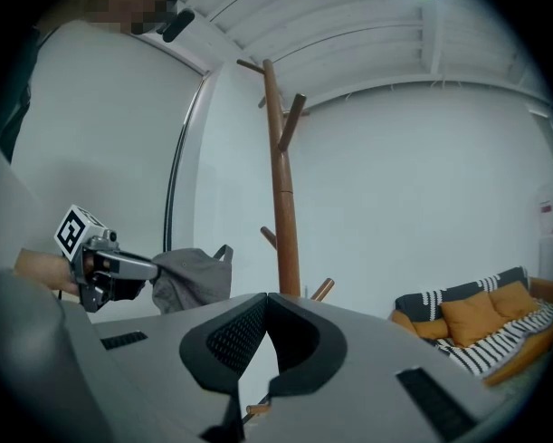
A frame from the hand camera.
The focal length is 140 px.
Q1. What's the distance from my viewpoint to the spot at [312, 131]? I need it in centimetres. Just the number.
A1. 130.1

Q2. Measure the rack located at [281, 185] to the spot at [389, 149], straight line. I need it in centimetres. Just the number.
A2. 136.2

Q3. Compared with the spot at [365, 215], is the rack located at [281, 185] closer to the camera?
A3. Yep.

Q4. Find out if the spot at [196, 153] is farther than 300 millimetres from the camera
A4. Yep.

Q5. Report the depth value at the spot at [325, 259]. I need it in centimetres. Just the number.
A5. 115.3

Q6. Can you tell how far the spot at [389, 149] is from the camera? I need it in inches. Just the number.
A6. 36.5

